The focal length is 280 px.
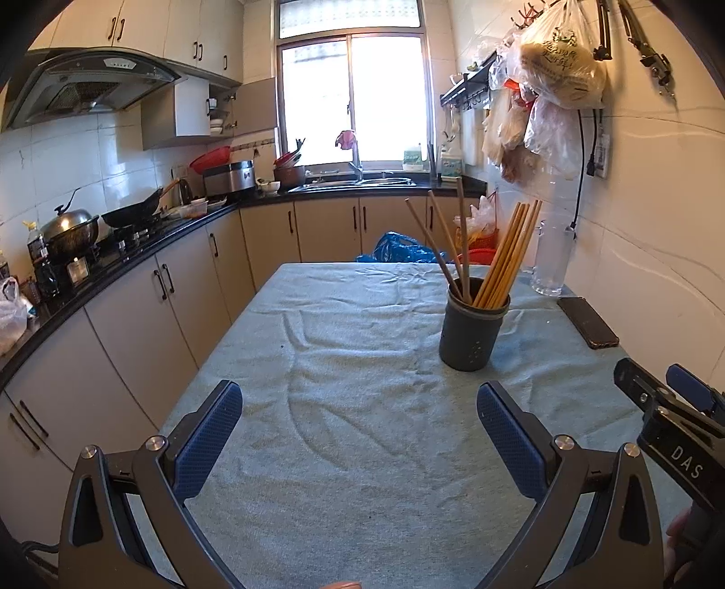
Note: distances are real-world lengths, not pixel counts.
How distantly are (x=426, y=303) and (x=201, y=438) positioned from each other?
460 mm

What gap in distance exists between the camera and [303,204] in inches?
57.89

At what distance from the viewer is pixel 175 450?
0.201 feet

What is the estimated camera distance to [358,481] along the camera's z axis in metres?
0.221

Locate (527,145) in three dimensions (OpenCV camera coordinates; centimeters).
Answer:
(49.0, -46.0, 61.6)

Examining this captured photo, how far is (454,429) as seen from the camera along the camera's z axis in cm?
26.7

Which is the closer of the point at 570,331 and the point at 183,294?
the point at 570,331

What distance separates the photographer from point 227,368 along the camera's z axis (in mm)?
357

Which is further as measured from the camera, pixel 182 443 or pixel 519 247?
pixel 519 247

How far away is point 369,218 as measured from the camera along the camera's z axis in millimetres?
1485

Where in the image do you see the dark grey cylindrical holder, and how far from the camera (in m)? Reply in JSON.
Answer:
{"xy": [471, 333], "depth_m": 0.313}

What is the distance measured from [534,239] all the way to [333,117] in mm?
1662

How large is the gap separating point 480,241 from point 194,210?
4.707 ft

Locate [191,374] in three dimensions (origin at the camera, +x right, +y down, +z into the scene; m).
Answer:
(-0.772, 0.330, 1.079)

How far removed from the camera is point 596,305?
548 millimetres

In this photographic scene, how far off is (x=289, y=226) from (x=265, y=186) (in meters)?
0.339

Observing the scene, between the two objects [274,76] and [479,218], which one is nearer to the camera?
[479,218]

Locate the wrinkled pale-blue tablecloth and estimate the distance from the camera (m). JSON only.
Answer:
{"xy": [344, 326], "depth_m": 0.443}

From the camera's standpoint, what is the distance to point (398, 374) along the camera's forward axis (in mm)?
346
